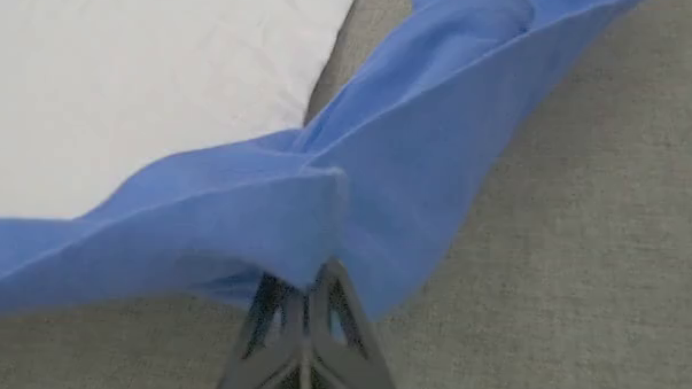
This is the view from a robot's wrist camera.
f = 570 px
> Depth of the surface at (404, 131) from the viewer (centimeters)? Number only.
14.2
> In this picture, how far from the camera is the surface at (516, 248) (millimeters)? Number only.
190
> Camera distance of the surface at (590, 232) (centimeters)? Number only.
19.1
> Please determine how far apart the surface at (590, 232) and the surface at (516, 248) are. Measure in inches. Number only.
1.0
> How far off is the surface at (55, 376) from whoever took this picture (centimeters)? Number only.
17.8
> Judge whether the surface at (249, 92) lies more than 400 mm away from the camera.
Nope.
